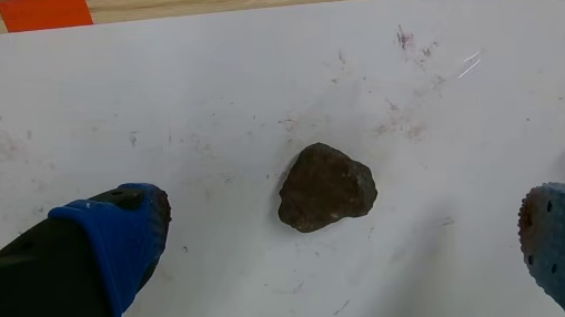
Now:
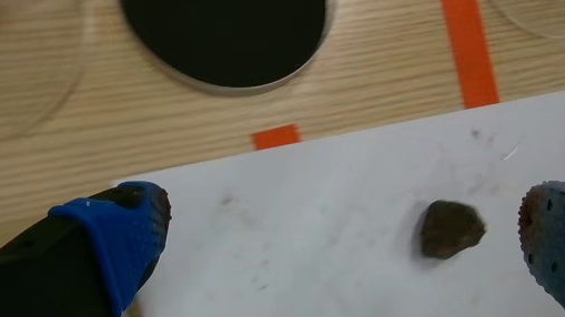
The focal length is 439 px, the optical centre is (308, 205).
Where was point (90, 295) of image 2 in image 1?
on the gripper
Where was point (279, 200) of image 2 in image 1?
[56, 118]
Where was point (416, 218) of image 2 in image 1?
[284, 165]
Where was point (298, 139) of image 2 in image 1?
[87, 18]
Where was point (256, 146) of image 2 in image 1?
[12, 25]
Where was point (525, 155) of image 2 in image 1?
[478, 83]
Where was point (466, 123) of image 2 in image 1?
[392, 20]
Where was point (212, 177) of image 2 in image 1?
out of view
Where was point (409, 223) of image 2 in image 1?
[271, 170]
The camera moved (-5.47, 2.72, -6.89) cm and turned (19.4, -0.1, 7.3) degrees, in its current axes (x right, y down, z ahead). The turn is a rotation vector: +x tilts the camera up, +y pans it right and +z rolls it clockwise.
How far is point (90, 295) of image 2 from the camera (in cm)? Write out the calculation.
Same point in image 1: it moves with the camera, so can't triangulate
Estimated depth ~ 8.6 cm
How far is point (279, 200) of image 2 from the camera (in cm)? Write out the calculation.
Same point in image 1: (56, 118)
Lens distortion: small
With the camera's turn undone = (56, 118) rotated by (-19.4, 0.1, -7.3) degrees = (57, 301)
Parallax in x = 57 - 279 = -222 px
Pixels from centre = 57 - 308 = -251 px
Depth = (focal length * move right - pixels from centre * move ahead) / parallax = (439 * (-5.47) - (-251) * (-6.89)) / (-222) = (-2401.33 - 1729.39) / (-222) = -4130.72 / (-222) = 18.6 cm
